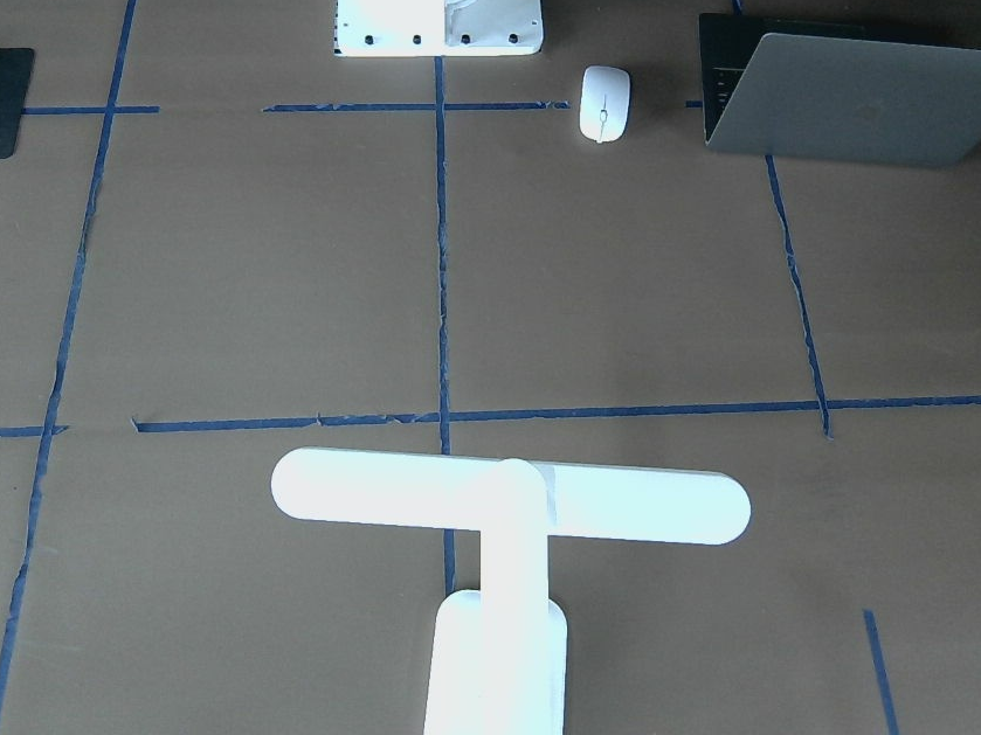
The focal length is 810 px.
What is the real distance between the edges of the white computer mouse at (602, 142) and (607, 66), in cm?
10.7
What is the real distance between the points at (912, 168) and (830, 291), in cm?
20.7
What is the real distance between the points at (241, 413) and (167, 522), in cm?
12.5
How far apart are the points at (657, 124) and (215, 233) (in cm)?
54.6
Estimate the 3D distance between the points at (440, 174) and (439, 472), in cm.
55.7
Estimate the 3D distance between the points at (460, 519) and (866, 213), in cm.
72.1
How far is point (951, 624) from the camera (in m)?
0.78
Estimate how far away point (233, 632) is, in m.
0.75
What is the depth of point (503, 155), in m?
0.97
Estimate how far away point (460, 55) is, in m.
1.02
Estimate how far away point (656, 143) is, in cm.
98.9
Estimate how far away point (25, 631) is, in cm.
73.7
